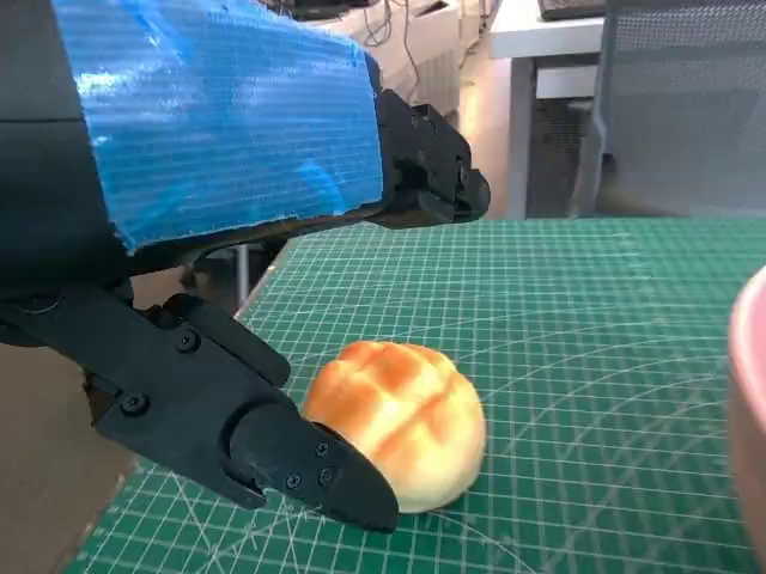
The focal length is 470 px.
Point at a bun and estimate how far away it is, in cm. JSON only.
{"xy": [400, 423], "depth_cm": 17.4}
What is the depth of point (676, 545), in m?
0.17
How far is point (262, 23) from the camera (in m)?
0.07
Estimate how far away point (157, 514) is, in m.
0.20
